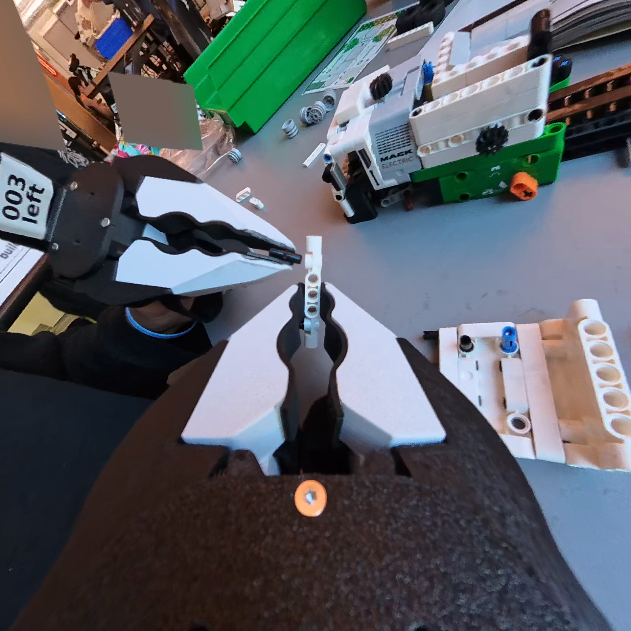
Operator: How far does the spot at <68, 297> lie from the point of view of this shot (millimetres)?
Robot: 1034 millimetres.
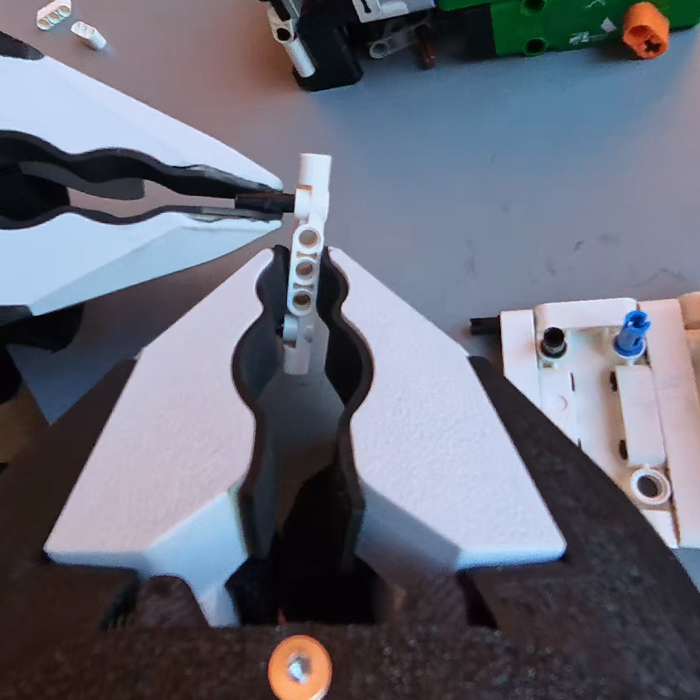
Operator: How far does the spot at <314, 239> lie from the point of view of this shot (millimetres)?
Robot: 128 millimetres.
